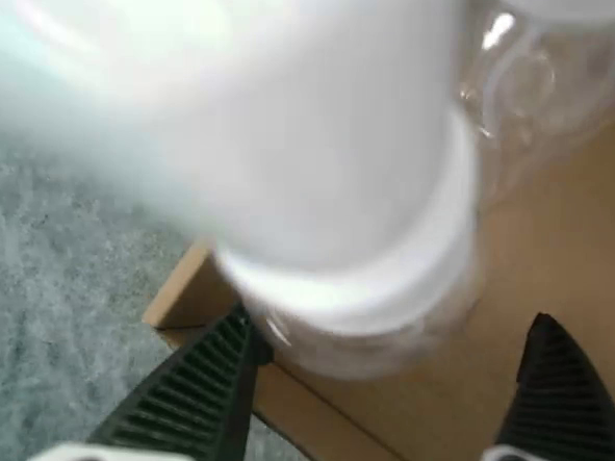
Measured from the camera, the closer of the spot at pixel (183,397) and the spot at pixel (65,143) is the spot at pixel (183,397).
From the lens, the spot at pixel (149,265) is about 16.6 cm away.
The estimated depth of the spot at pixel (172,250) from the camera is 16.5 cm.
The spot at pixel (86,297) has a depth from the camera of 16.7 cm.
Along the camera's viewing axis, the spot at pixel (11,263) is 17.1 cm out.
